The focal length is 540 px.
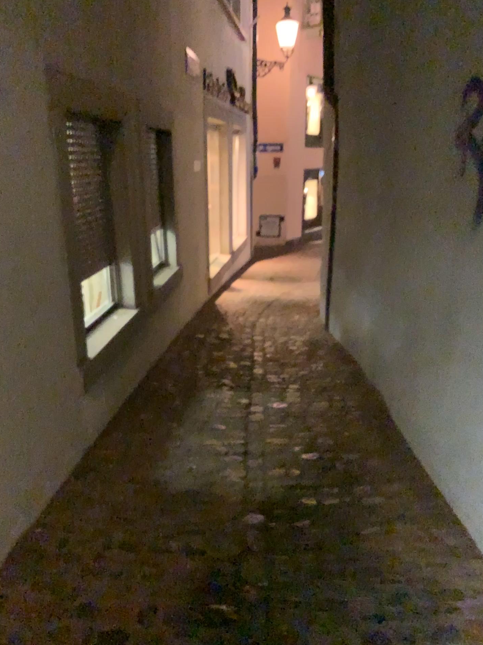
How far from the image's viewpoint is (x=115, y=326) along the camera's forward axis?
129 inches

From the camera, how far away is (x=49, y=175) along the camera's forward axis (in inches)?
86.5

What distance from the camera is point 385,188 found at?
3385 mm

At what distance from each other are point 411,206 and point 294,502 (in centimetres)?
166

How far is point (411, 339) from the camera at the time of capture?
9.57 ft

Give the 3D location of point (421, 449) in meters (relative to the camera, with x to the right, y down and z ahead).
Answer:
(0.87, 0.61, 2.64)

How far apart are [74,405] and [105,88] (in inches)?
65.6

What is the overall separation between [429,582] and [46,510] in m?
1.47

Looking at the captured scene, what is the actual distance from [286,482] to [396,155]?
1.95 metres

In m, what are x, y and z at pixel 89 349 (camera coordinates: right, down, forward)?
(-0.80, 0.14, 2.89)

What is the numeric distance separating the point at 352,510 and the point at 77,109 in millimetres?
2178

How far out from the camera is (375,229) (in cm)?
366

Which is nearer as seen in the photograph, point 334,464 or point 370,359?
point 334,464

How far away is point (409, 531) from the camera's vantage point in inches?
82.8

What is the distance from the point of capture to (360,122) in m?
3.95

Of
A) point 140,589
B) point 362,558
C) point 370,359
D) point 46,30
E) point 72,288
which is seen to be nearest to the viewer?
point 140,589

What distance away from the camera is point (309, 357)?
431 cm

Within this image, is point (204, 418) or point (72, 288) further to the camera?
point (204, 418)

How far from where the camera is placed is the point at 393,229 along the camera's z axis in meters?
3.25

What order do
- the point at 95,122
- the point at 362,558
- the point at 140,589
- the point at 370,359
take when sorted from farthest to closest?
the point at 370,359, the point at 95,122, the point at 362,558, the point at 140,589

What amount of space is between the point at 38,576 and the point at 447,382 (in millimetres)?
1782

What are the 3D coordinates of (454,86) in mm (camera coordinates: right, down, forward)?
(898, -994, 2284)

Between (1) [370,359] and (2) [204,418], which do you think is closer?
(2) [204,418]
